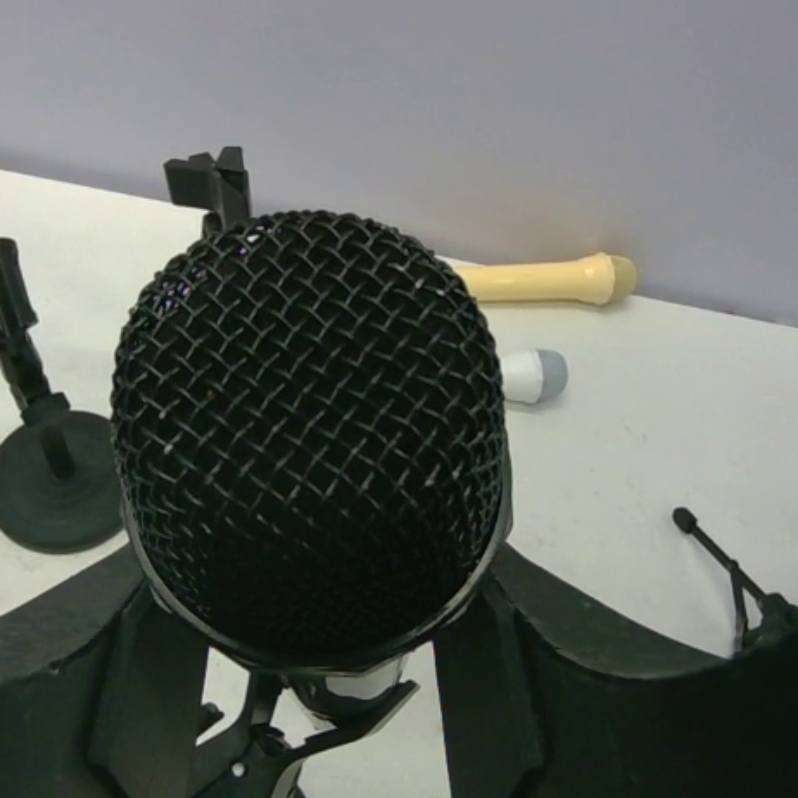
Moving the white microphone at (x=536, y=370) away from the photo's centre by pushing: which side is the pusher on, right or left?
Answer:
left
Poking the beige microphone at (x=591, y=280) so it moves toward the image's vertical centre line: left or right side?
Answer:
right
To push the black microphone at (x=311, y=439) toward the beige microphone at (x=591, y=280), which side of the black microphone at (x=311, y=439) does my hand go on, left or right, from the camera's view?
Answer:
left
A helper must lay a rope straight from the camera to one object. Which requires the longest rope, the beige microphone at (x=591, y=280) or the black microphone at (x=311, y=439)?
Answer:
the beige microphone
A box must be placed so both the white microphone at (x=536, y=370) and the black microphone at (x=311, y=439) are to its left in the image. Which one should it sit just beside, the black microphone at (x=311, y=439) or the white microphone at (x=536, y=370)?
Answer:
the white microphone
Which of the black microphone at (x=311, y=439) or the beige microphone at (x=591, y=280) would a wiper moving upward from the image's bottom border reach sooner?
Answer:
the black microphone
